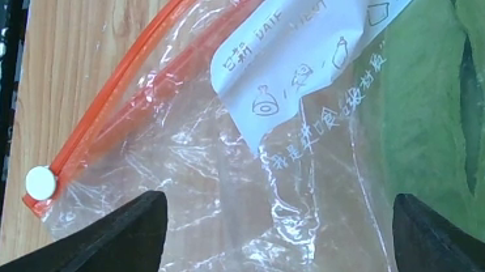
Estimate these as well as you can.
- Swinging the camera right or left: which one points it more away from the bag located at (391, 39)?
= left
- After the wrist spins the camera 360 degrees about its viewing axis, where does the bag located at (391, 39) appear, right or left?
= right
